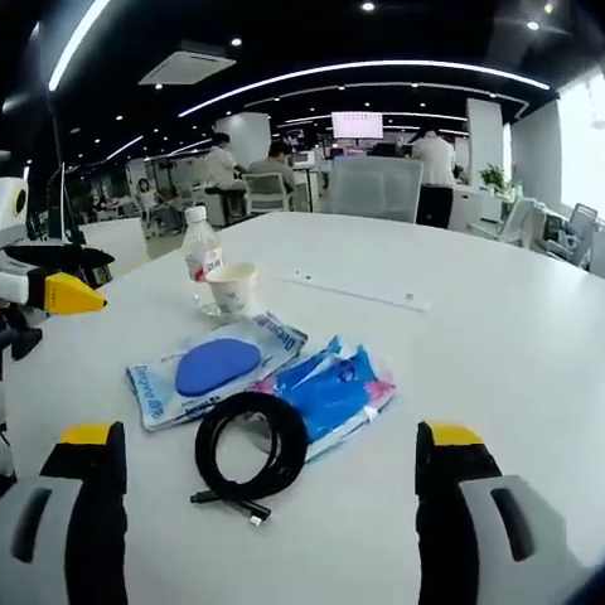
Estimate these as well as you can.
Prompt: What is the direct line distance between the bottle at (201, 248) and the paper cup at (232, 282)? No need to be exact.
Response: I'd say 8 cm.

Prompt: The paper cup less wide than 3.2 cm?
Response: No

